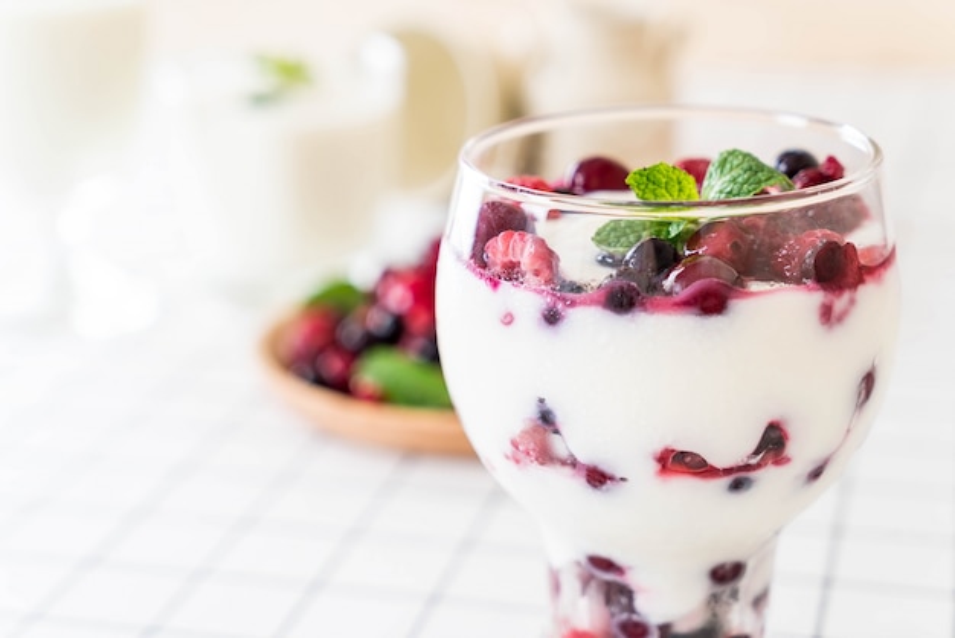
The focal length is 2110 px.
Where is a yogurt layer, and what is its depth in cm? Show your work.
Pixel: (665, 422)
Edge pixels: (459, 412), (871, 422)
Apparent span = √((871 - 459)² + (422 - 412)²) = 412 px
True span ≈ 8.5 cm
Distance from the camera = focal length × true span / apparent span = 2110 × 8.5 / 412 = 43.5 cm
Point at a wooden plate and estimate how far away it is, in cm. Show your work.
Pixel: (360, 411)
Edge pixels: (263, 367), (472, 454)
Apparent span = √((472 - 263)² + (454 - 367)²) = 226 px
True span ≈ 6.6 cm
Distance from the camera = focal length × true span / apparent span = 2110 × 6.6 / 226 = 61.6 cm
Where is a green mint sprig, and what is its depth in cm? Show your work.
Pixel: (652, 191)
Edge pixels: (604, 251), (690, 174)
Apparent span = √((690 - 604)² + (251 - 174)²) = 115 px
True span ≈ 2.4 cm
Distance from the camera = focal length × true span / apparent span = 2110 × 2.4 / 115 = 44.0 cm
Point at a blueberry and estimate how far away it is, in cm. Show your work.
Pixel: (647, 263)
Edge pixels: (621, 278), (672, 244)
Apparent span = √((672 - 621)² + (278 - 244)²) = 61 px
True span ≈ 1.2 cm
Distance from the camera = focal length × true span / apparent span = 2110 × 1.2 / 61 = 41.5 cm
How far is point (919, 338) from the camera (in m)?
0.682
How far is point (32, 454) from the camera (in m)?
0.638
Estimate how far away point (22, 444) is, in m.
0.646
